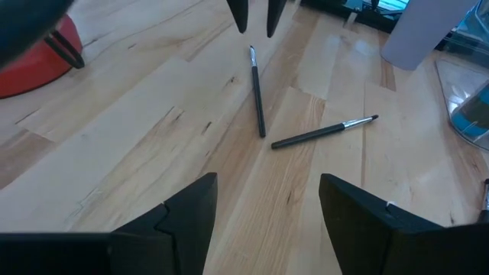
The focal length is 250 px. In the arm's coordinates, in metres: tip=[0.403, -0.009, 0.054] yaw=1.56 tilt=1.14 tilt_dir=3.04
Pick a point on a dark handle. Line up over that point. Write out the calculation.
Dark handle: pixel (262, 129)
Where the gripper would land: (242, 242)
Error right in the picture ≈ 0.015 m
Error up in the picture ≈ 0.098 m
Picture right, in the arm's axes = (cos(yaw), sin(yaw)) = (cos(1.56), sin(1.56)) = (0.011, 1.000)
Picture up, in the arm's axes = (-sin(yaw), cos(yaw)) = (-1.000, 0.011)
Move = error right × picture right + error up × picture up = 0.015 × (0.011, 1.000) + 0.098 × (-1.000, 0.011) = (-0.098, 0.016) m
Goal = tip + move = (0.403, -0.009) + (-0.098, 0.016) = (0.305, 0.007) m
Length of the move = √((-0.098)² + 0.016²) = 0.099 m
Lined up already (within 0.02 m)? 0.099 ≥ 0.02, so no
